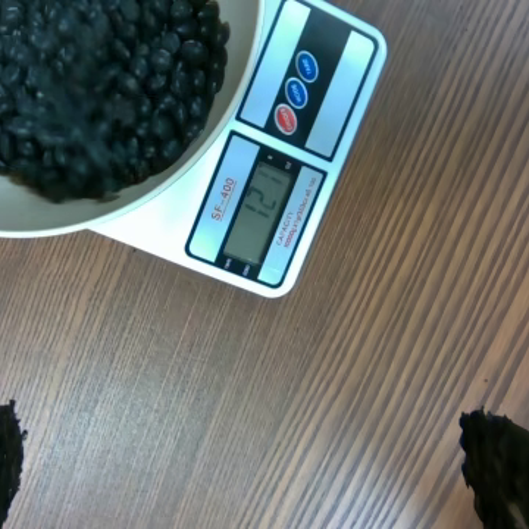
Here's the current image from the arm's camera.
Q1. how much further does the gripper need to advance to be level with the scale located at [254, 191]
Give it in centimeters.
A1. 17.1 centimeters

